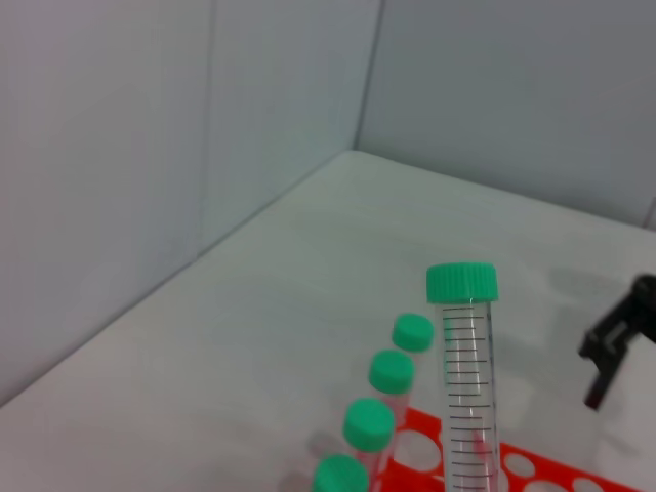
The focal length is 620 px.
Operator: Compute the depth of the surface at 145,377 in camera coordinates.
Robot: Around 0.422 m.
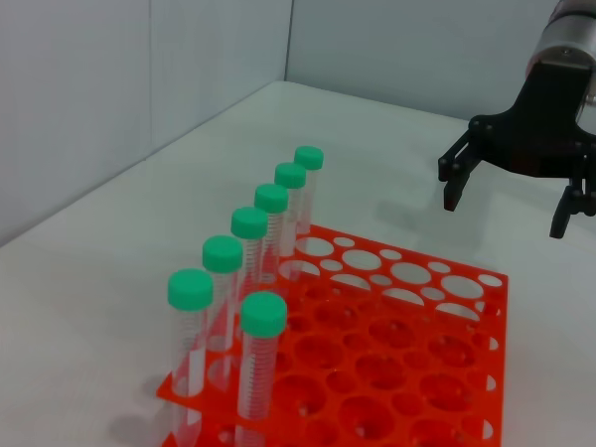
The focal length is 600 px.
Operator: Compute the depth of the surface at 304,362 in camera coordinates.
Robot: Around 0.344 m.
